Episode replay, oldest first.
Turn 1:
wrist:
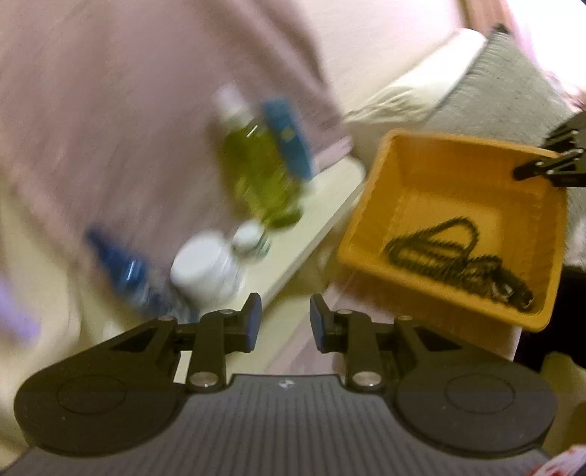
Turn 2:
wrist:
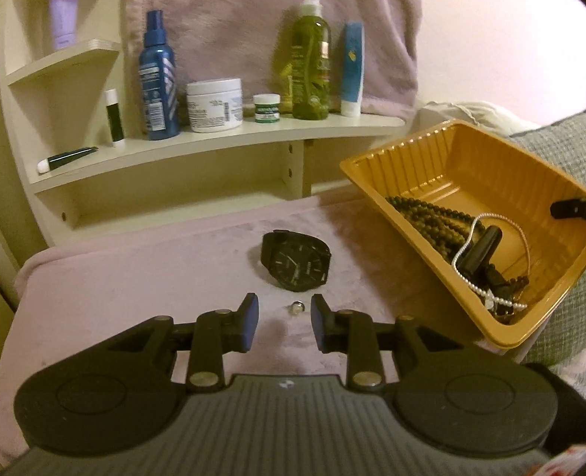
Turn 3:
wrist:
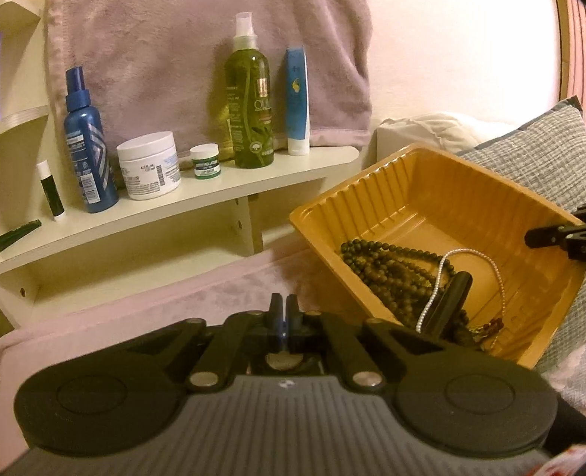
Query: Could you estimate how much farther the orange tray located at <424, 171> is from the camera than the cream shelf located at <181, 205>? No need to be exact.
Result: about 0.08 m
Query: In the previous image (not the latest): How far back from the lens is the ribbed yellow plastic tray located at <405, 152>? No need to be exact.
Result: about 0.32 m
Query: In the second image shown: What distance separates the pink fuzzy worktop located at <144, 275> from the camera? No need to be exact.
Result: about 0.23 m
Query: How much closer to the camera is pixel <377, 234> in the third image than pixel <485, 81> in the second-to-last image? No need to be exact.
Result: 0.13 m
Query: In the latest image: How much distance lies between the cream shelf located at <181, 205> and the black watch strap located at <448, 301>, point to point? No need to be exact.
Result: about 0.24 m
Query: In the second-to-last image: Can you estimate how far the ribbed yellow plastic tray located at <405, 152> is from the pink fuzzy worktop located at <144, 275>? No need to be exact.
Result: about 0.32 m
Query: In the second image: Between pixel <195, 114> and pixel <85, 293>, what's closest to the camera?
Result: pixel <85, 293>
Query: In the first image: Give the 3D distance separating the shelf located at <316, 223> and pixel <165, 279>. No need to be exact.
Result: about 0.18 m
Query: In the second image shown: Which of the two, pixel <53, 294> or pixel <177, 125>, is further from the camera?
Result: pixel <177, 125>
